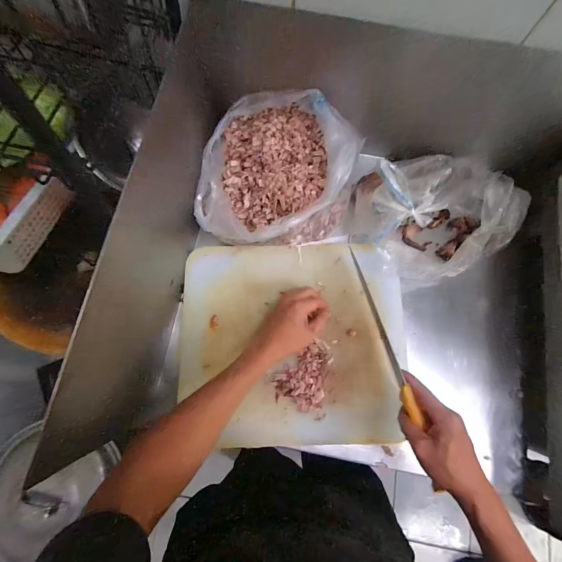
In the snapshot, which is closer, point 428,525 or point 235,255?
point 235,255

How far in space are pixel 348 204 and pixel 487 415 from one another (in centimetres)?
45.2

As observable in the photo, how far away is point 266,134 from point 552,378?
614 mm

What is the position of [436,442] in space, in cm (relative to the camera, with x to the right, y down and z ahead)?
(19.3, 19.9, 35.5)

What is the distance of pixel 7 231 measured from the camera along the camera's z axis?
37.9 centimetres

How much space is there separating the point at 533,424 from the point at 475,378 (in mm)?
100

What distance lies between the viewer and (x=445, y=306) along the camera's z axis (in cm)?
51.9

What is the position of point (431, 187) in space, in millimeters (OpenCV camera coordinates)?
(252, -156, 481)

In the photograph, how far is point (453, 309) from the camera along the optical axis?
0.519 m

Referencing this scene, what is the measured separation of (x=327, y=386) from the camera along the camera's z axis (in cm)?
48.8

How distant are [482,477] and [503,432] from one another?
0.220 m

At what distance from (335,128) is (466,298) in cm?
37.3

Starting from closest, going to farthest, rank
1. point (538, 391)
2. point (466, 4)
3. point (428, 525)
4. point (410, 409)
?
point (410, 409)
point (538, 391)
point (466, 4)
point (428, 525)

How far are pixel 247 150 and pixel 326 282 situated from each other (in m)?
0.274

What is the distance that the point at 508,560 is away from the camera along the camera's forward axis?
28.0cm

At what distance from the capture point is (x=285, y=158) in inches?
19.60

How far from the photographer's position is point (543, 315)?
478 millimetres

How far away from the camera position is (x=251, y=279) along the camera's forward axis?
20.93 inches

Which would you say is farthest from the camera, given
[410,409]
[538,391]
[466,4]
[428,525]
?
[428,525]

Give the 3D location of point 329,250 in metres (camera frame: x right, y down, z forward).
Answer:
(0.090, -0.057, 0.536)

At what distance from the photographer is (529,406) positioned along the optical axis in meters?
0.481

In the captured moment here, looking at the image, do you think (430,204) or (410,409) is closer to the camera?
(410,409)

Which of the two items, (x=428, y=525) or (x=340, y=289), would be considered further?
(x=428, y=525)
